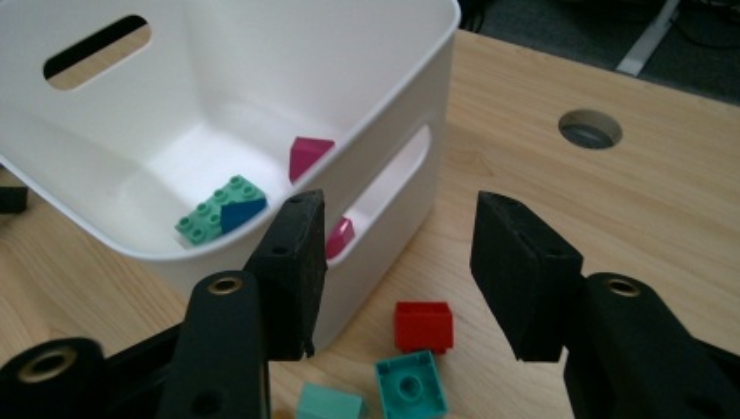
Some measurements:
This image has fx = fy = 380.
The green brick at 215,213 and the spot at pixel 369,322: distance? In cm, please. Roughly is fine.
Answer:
~14 cm
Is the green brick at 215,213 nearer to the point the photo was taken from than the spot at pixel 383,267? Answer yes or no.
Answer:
No
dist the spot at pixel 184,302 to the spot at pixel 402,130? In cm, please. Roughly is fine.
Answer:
~20 cm
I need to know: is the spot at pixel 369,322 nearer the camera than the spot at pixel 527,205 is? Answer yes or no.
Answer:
Yes
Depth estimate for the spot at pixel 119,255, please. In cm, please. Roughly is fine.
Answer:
~29 cm
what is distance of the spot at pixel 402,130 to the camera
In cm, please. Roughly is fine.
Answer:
~16 cm
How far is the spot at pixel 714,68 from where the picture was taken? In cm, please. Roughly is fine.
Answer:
~128 cm
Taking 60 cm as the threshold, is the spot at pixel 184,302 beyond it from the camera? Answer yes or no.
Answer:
No
